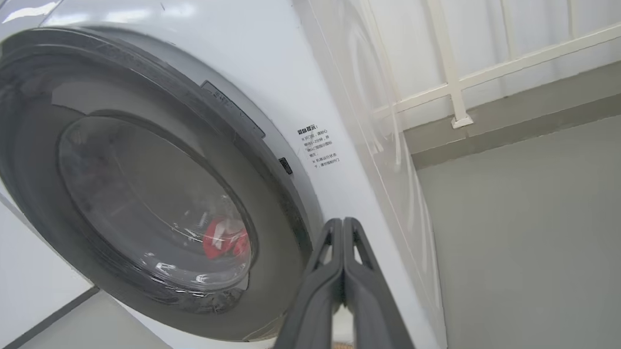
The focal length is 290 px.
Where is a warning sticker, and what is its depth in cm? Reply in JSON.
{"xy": [317, 141], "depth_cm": 30.3}
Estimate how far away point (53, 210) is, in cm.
44.2
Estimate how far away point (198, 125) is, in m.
0.26
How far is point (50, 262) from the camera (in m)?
1.47
